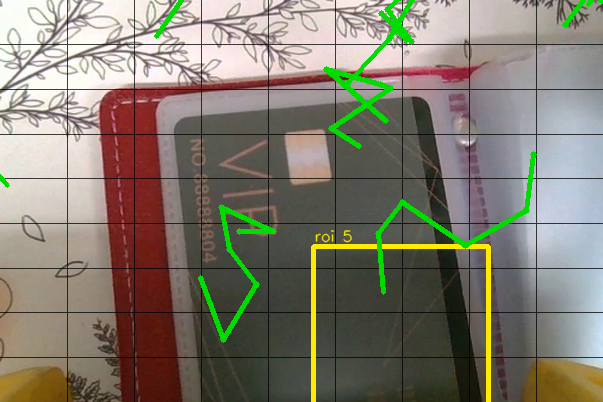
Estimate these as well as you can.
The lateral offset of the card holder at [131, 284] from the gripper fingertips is 3 centimeters to the left.
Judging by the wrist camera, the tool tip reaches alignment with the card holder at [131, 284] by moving up.
